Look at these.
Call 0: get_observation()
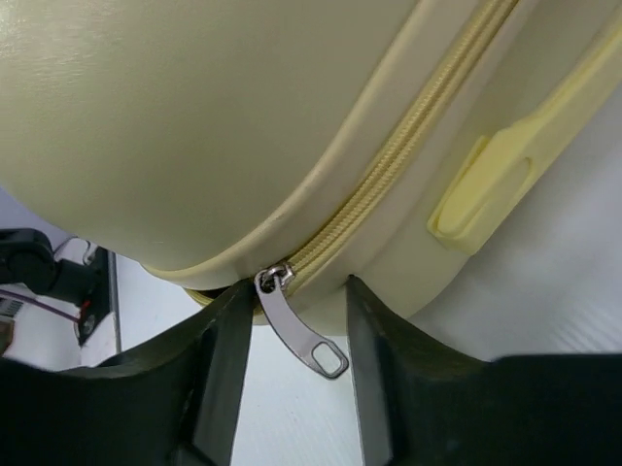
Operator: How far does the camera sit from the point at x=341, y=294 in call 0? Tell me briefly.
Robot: That's 157 mm.
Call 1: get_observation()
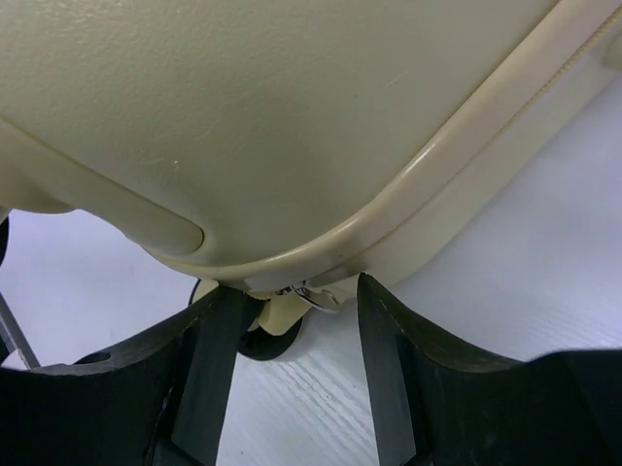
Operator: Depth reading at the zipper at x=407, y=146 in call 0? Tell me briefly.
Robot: I'd estimate 124 mm.
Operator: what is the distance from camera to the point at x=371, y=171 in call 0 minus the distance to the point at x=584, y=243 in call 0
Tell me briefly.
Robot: Around -58 mm, I think.
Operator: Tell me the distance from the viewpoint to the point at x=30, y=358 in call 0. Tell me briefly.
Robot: 726 mm or so.
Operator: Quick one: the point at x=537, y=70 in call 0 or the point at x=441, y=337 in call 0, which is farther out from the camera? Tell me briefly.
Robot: I'd go with the point at x=441, y=337 in call 0.
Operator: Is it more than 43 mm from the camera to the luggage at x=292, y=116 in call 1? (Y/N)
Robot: Y
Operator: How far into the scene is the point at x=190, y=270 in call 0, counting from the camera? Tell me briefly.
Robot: Its depth is about 143 mm.
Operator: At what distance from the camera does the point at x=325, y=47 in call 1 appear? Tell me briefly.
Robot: It's about 87 mm away.
